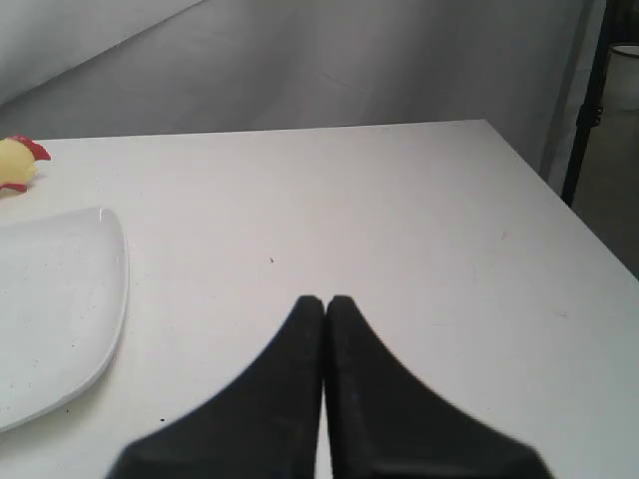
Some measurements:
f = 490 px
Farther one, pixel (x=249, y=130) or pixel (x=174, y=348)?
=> Pixel (x=249, y=130) is further away.
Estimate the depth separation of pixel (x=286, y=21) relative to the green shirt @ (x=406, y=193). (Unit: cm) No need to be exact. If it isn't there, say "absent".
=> absent
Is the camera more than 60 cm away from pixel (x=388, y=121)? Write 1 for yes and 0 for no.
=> 1
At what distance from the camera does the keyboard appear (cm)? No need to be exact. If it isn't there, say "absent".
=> absent
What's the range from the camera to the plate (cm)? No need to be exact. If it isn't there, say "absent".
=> Roughly 38 cm.
